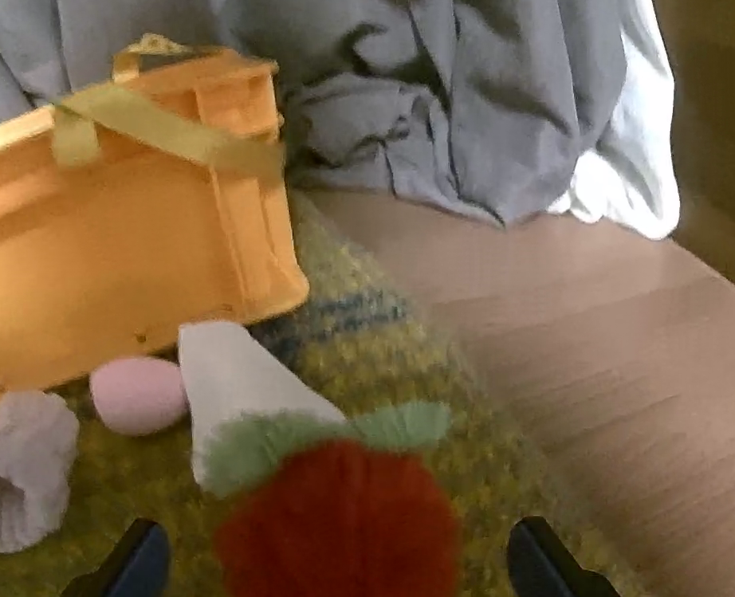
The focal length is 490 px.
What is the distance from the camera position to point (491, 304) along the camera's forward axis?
29.6 centimetres

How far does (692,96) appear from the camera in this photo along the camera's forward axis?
311mm

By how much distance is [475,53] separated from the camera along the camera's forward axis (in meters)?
0.358

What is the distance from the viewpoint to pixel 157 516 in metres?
0.174

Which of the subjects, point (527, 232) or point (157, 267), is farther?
point (527, 232)

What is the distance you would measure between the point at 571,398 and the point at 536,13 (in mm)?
256

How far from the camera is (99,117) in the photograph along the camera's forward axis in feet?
0.570

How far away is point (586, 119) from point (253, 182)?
0.270 meters

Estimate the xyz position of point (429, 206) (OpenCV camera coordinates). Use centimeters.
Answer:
(5.4, -8.1, 42.3)

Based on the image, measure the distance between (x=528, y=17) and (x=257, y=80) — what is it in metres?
0.207

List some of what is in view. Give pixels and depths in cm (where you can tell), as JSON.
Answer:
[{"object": "strawberry", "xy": [336, 555]}, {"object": "round wooden table", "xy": [688, 411], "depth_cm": 21.4}, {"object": "crate", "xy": [50, 284], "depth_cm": 21.8}]

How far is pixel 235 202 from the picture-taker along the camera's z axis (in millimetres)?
242

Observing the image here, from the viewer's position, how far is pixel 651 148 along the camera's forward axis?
35.3cm

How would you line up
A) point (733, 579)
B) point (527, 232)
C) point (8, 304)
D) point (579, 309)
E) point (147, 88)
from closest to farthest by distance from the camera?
point (733, 579)
point (8, 304)
point (579, 309)
point (147, 88)
point (527, 232)

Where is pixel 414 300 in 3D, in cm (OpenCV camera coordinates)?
(2.9, 0.1, 30.0)

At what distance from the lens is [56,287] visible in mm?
220

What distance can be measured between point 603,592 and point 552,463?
128mm

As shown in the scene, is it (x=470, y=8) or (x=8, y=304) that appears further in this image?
(x=470, y=8)
